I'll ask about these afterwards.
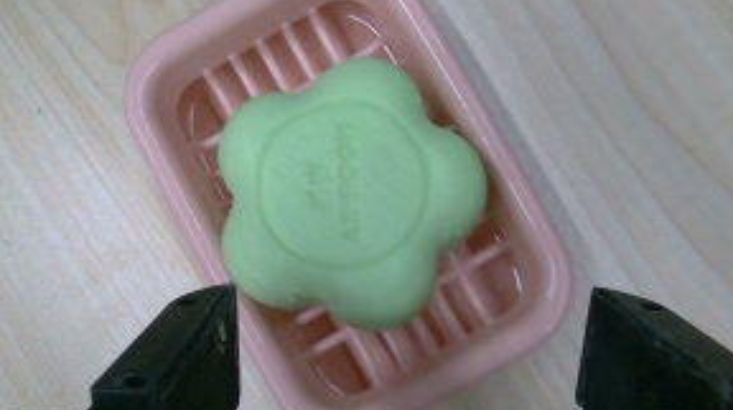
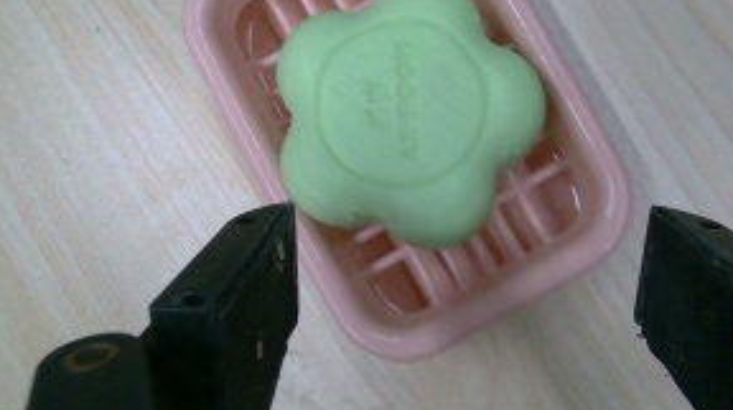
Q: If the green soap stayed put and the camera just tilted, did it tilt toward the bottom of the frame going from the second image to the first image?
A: No.
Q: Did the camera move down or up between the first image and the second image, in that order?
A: Down.
